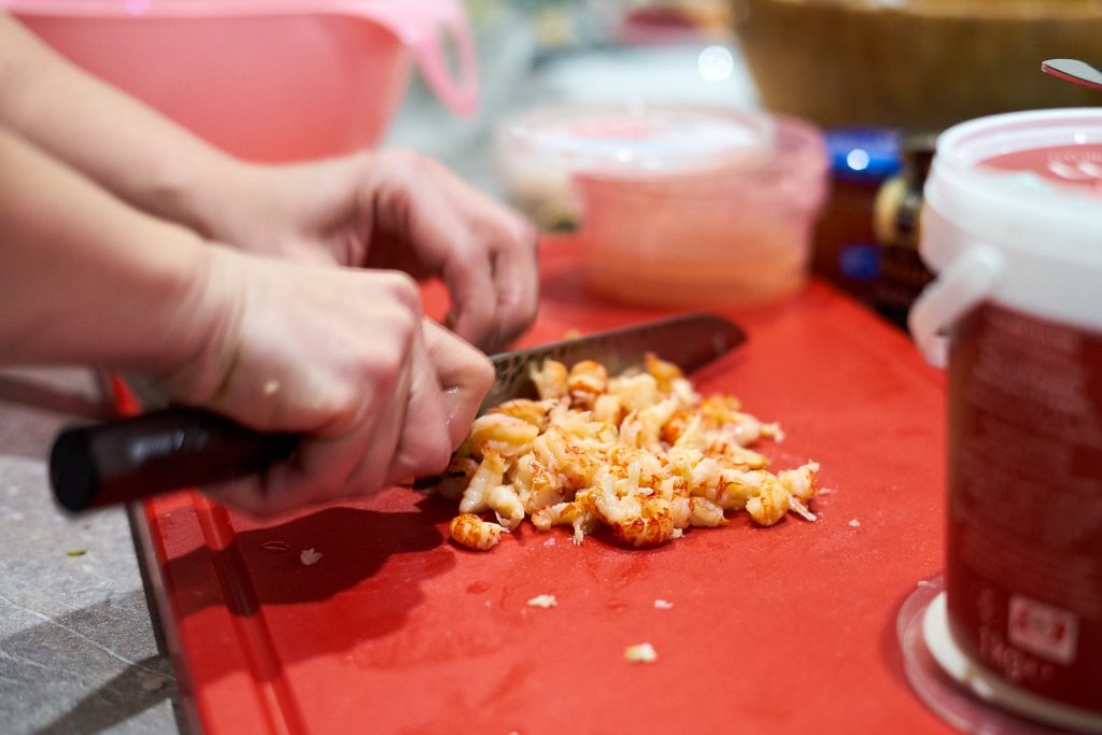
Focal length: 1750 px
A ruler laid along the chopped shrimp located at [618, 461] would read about 15.4 cm.
